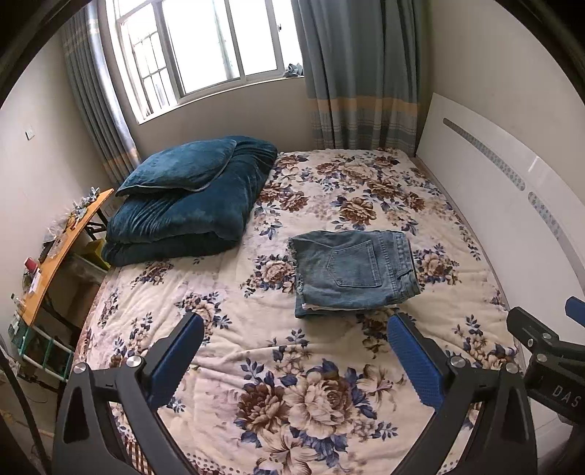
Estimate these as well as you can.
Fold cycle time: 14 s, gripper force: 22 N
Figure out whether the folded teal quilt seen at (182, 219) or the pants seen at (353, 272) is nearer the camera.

The pants

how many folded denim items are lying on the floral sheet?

just one

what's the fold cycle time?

The fold cycle time is 14 s.

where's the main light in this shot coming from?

Bright daylight is coming in through the window at the top left.

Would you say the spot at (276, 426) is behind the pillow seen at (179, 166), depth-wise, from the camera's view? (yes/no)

No

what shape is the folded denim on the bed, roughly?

It's folded into a rough rectangle.

